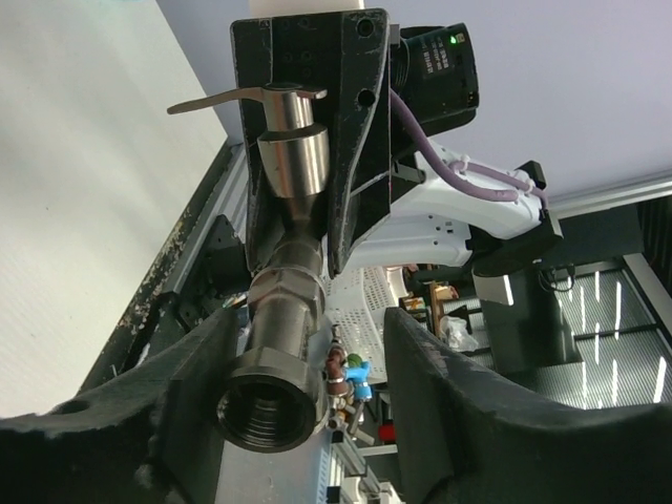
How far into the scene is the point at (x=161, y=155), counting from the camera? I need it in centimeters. ~55.9 cm
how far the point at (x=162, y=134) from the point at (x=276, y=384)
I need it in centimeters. ~53.8 cm
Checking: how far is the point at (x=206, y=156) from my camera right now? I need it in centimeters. ~66.8 cm
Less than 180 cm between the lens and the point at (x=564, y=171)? Yes
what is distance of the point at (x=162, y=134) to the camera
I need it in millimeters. ~572 mm
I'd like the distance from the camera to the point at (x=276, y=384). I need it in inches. ~4.4 in
